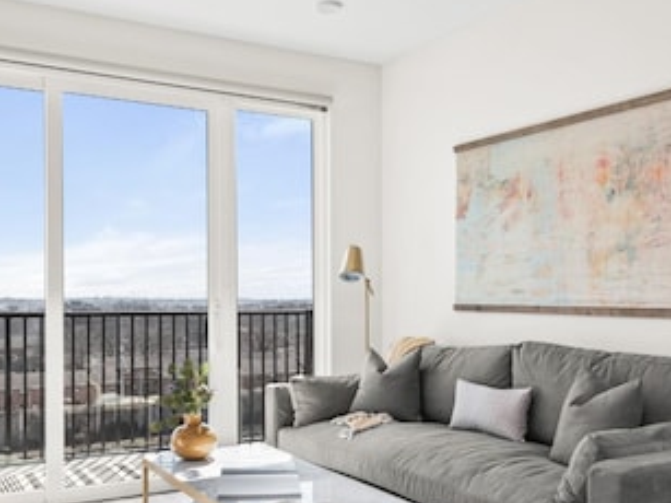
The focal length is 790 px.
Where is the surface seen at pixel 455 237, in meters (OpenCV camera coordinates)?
(0.70, -0.08, 4.67)

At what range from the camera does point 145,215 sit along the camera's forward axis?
15.0 ft

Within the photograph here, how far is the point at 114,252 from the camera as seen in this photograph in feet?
14.7

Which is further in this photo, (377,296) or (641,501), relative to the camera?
(377,296)

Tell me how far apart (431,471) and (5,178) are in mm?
2736

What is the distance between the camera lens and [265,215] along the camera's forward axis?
501cm

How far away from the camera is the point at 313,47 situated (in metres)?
4.99

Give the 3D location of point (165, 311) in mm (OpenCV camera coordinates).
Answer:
(-1020, 363, 4673)

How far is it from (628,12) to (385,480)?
92.9 inches

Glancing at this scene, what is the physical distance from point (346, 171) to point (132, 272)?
157 centimetres

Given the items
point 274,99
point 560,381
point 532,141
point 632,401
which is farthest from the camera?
point 274,99

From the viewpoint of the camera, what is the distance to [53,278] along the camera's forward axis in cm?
421

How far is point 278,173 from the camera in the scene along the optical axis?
5099 millimetres

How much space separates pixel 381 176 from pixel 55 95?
7.04 ft

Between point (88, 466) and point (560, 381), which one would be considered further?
point (88, 466)

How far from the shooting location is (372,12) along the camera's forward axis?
4.43 meters

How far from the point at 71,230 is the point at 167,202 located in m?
0.60

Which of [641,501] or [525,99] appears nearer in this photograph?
[641,501]

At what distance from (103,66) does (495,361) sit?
2.62 meters

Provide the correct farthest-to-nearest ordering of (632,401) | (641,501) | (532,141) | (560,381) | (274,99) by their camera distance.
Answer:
(274,99)
(532,141)
(560,381)
(632,401)
(641,501)

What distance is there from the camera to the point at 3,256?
4181 mm

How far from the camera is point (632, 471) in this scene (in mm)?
2261

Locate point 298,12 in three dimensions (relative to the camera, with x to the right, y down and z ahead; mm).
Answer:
(-208, -1303, 4403)
